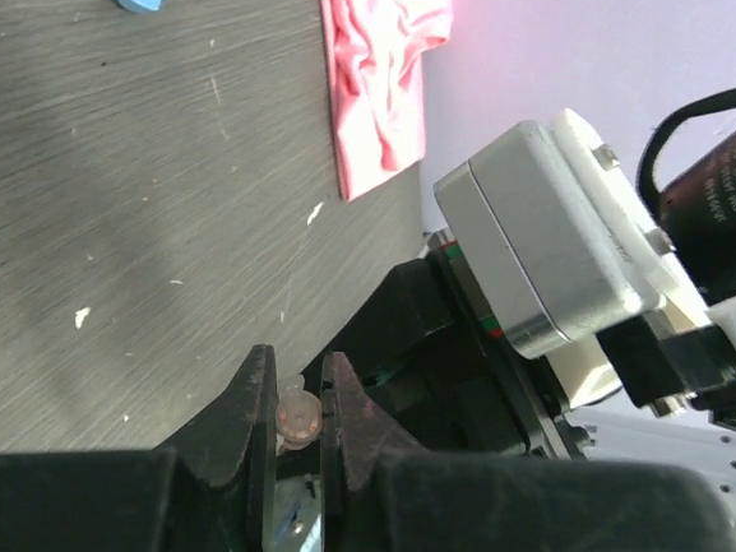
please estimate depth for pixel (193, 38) 29 centimeters
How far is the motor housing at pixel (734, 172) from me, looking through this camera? 16 centimeters
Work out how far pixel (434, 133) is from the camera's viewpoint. 71 centimeters
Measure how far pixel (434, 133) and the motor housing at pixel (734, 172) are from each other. 57 centimeters
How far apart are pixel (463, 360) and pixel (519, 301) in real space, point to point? 5 centimeters
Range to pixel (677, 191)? 18 centimeters
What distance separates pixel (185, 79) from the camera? 29 centimeters
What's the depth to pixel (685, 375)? 10 centimeters
